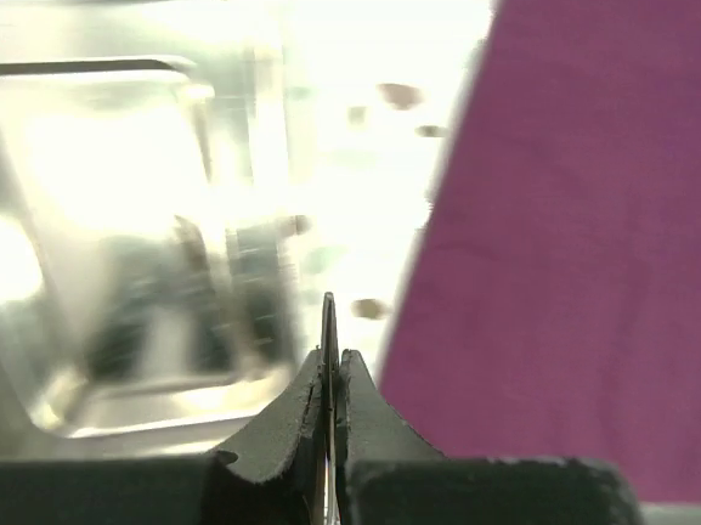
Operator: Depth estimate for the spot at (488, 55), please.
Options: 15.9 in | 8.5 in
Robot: 8.5 in
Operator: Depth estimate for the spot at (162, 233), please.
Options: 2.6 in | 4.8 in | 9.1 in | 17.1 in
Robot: 9.1 in
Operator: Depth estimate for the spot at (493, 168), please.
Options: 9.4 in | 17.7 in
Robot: 9.4 in
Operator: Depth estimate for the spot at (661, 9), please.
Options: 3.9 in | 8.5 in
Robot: 8.5 in
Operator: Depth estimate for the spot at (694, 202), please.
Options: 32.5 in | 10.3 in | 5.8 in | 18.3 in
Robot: 10.3 in
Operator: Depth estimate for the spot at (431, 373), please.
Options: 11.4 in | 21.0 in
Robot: 11.4 in
